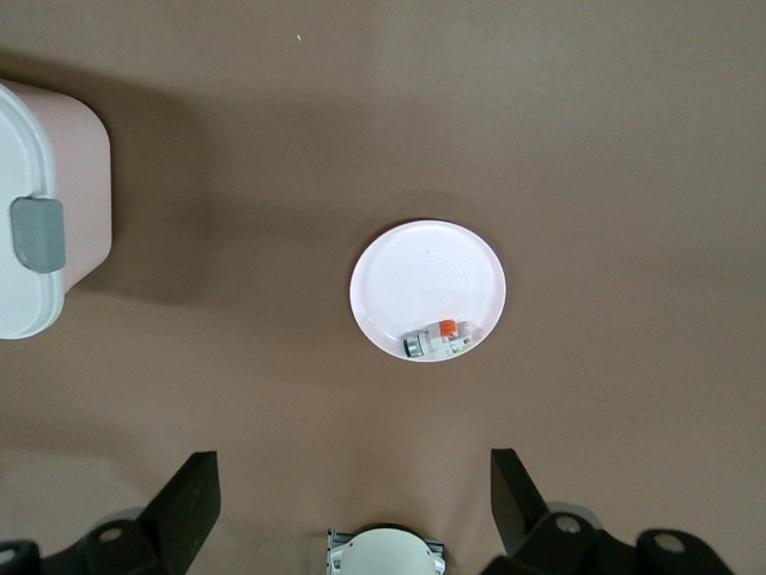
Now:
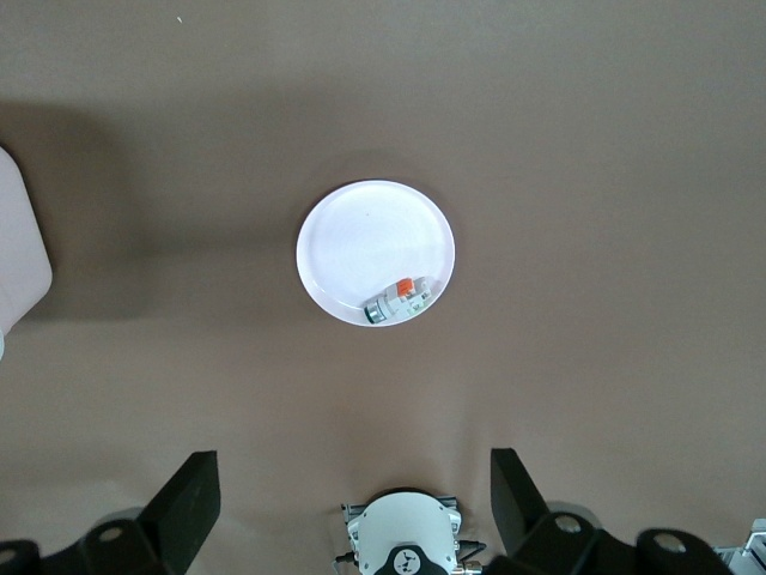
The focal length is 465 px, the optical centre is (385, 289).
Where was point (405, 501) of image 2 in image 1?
[393, 538]
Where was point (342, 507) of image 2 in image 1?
[329, 532]
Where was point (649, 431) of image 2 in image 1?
[648, 516]
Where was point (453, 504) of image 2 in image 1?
[439, 551]
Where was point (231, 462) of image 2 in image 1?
[231, 465]
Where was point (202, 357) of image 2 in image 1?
[232, 356]
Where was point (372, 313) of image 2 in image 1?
[411, 347]
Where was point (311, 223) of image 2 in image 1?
[374, 250]
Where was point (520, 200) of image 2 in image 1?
[575, 268]
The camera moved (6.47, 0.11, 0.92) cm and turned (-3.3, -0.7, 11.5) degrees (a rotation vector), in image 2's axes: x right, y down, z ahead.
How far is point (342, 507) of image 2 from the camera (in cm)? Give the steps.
Same point in image 1: (329, 532)
Lens distortion: small
Corrected for the turn = (329, 532) rotated by (3.3, 0.7, -11.5) degrees = (382, 504)
Shift in x = 382 - 342 = 40 px
Pixels from centre = 382 - 385 = -3 px
Depth = (focal length * move right - pixels from centre * move ahead) / shift = (465 * 6.47 - (-3) * 0.92) / 40 = (3008.55 - (-2.76)) / 40 = 3011.31 / 40 = 75.3 cm
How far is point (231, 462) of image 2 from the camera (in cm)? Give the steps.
Same point in image 1: (231, 465)
Lens distortion: small
Corrected for the turn = (231, 465) rotated by (3.3, 0.7, -11.5) degrees = (275, 460)
Shift in x = 275 - 231 = 44 px
Pixels from centre = 275 - 385 = -110 px
Depth = (focal length * move right - pixels from centre * move ahead) / shift = (465 * 6.47 - (-110) * 0.92) / 44 = (3008.55 - (-101.2)) / 44 = 3109.75 / 44 = 70.7 cm
